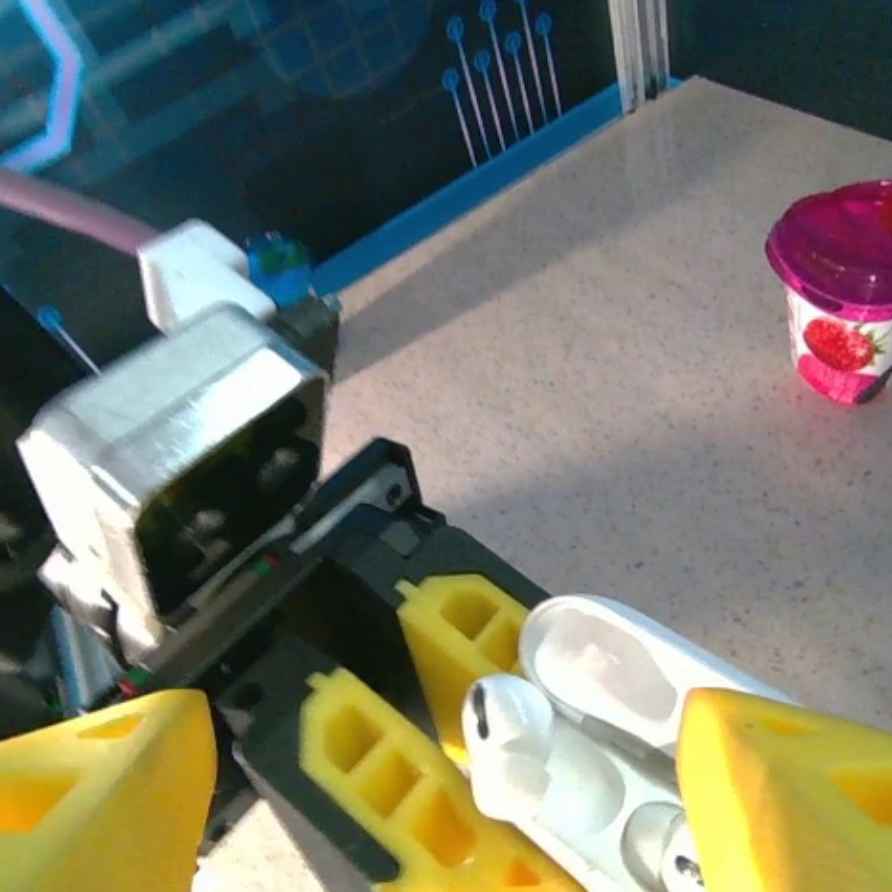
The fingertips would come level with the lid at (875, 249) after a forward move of 13.0 in.
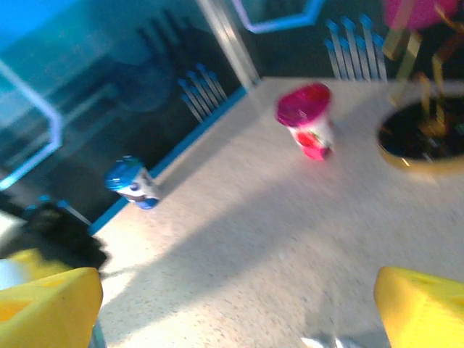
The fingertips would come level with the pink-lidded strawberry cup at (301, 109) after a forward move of 14.9 in.
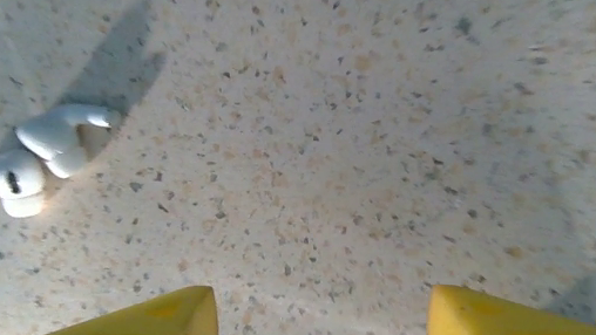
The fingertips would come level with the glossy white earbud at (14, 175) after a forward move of 2.3 in.
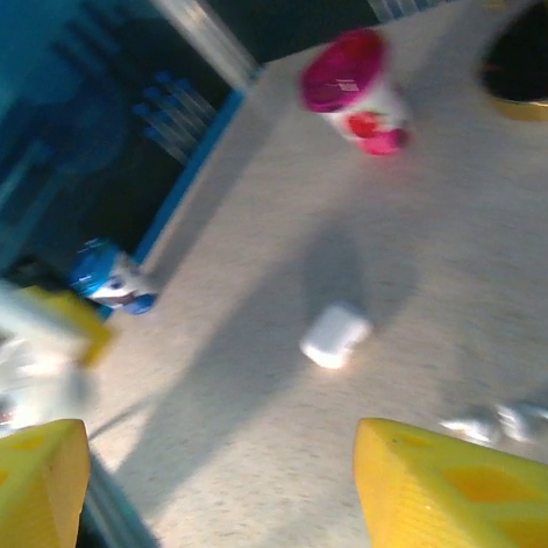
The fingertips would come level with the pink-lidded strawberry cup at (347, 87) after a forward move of 15.5 in.
